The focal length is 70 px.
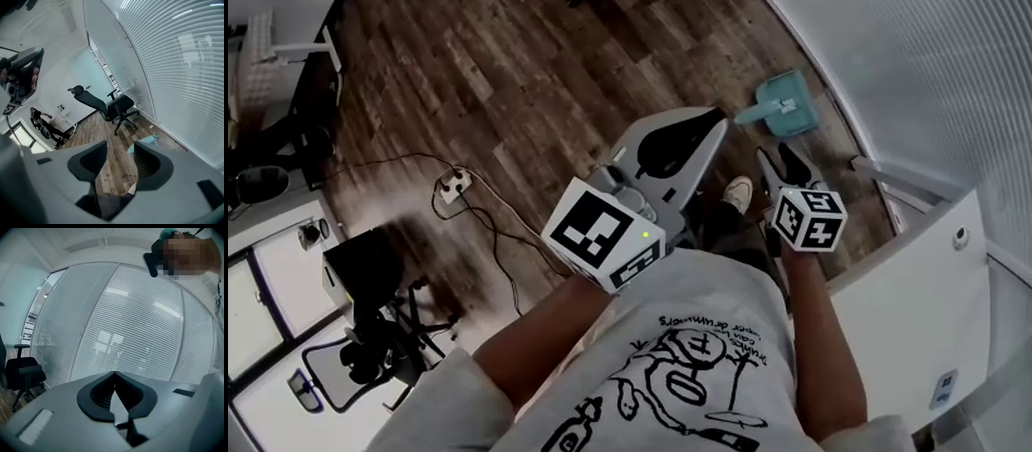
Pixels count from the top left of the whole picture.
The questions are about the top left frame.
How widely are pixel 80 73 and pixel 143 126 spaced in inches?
98.23

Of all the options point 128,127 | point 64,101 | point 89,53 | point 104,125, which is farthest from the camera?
point 64,101

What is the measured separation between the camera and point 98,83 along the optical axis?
7.488 ft

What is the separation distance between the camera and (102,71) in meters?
2.156

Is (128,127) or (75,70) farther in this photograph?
(75,70)

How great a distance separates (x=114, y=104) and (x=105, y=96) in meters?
1.736

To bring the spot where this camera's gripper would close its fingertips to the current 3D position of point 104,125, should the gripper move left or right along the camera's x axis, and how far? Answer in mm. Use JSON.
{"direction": "left", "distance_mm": 194}

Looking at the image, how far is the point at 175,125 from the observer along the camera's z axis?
0.516 meters

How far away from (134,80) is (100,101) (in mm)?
719

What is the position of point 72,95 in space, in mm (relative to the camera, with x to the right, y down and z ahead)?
(-1471, -604, 2250)

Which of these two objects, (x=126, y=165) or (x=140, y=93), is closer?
(x=126, y=165)

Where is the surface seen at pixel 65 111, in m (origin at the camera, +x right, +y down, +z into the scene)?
(-1.732, 0.003, 2.235)

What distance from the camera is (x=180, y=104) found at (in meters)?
0.356

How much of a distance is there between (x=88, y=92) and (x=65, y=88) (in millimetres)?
1602

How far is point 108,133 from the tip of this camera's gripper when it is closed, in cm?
132.2

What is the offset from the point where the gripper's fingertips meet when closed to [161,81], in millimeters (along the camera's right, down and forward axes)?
(403, -307, 325)

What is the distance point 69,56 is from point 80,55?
41.0 cm

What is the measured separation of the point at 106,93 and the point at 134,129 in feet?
6.040

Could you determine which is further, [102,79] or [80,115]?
[80,115]

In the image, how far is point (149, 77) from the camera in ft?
1.760

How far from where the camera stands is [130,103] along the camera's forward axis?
95.6cm

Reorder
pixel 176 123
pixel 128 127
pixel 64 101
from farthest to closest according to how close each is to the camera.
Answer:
1. pixel 64 101
2. pixel 128 127
3. pixel 176 123

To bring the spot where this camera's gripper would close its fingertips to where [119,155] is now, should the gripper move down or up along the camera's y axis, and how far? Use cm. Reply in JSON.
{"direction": "down", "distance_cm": 59.0}

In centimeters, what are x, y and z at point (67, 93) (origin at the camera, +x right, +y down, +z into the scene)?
(-165.1, -68.0, 218.9)

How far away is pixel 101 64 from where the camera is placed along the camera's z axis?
2.059m

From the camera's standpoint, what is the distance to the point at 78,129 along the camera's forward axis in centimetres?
232.8

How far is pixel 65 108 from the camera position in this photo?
2335mm
